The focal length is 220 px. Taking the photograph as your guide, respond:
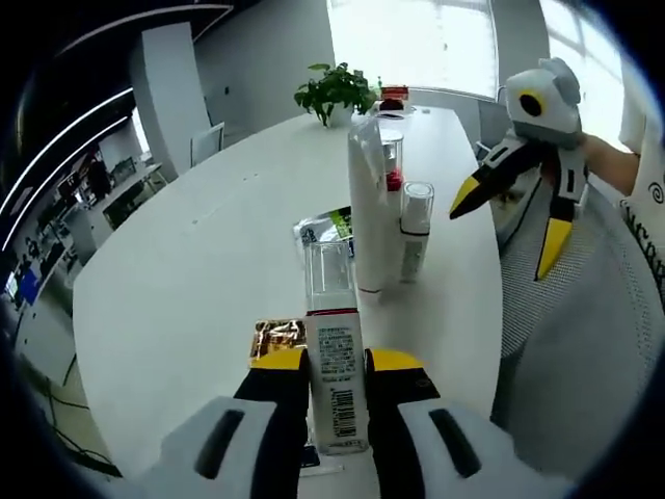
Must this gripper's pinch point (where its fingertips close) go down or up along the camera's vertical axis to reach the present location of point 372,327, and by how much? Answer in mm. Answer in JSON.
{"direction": "down", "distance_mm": 32}

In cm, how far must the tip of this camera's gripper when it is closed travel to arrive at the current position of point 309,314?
2.8

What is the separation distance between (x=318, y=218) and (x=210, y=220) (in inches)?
10.23

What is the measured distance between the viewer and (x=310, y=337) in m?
0.10

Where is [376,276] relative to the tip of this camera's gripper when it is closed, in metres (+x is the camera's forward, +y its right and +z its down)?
(0.074, 0.038, -0.026)

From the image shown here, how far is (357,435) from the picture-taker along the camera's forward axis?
0.08m

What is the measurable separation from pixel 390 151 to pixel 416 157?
0.44 metres

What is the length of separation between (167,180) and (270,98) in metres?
1.70

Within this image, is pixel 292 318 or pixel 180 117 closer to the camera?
pixel 292 318

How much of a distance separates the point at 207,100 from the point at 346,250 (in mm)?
3751

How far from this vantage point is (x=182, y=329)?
0.23 meters

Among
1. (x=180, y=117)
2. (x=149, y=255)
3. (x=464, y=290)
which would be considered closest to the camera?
(x=464, y=290)

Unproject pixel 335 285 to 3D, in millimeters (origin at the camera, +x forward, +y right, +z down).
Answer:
(113, -1, 19)

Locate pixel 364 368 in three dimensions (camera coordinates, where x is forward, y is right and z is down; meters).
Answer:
(0.095, 0.013, 0.058)

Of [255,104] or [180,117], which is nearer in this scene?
[180,117]

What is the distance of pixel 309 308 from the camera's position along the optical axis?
10.8cm

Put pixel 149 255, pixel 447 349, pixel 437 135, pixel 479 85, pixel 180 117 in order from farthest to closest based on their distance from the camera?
pixel 180 117, pixel 479 85, pixel 437 135, pixel 149 255, pixel 447 349

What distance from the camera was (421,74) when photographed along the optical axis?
1604 mm

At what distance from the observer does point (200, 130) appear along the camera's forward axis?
2.09 metres

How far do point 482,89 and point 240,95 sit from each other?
9.795ft

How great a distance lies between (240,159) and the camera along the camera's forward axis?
2.457 ft

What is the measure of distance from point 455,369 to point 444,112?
65.01 inches

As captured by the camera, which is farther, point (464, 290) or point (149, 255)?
point (149, 255)

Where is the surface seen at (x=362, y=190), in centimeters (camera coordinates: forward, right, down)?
(13.1, 1.5, -3.6)

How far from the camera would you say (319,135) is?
32.60 inches

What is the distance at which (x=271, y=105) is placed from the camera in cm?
230.2

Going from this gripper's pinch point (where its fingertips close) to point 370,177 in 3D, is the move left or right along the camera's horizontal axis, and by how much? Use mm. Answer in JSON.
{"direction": "right", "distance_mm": 23}
